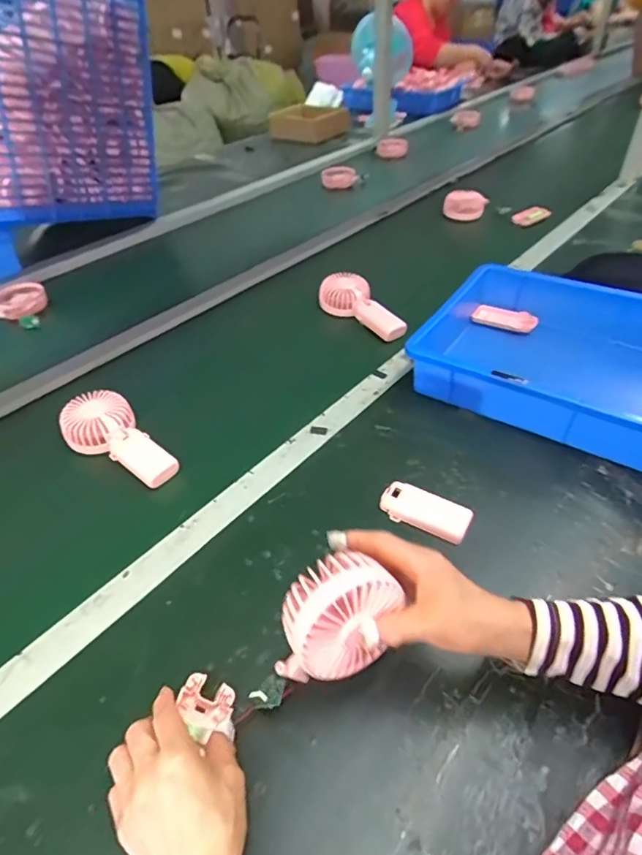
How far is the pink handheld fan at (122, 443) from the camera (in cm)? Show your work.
Endpoints: (75, 396), (153, 489)
Real size ≈ 15.6 cm
Size in pixels = √((153 − 75)² + (489 − 396)²) = 121 px
Focal length ≈ 500 px
Distance = focal length × real size / size in pixels = 500 × 15.6 / 121 = 64.5 cm
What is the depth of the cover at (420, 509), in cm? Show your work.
Endpoints: (381, 495), (468, 529)
Real size ≈ 10.1 cm
Size in pixels = √((468 − 381)² + (529 − 495)²) = 93 px
Distance = focal length × real size / size in pixels = 500 × 10.1 / 93 = 54.3 cm
